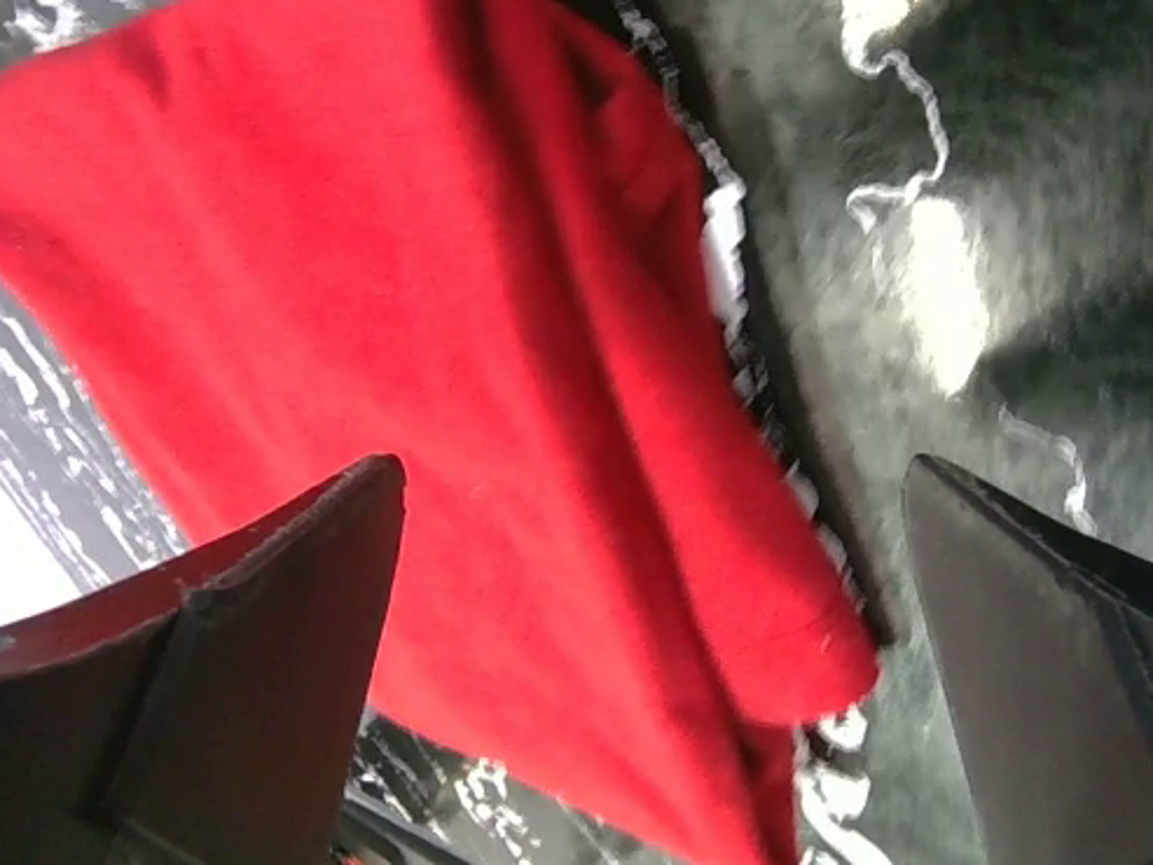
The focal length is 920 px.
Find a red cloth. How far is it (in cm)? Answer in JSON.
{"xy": [358, 204], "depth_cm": 18.3}
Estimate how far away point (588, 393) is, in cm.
16.2
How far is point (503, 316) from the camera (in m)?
0.157
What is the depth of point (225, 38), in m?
0.184
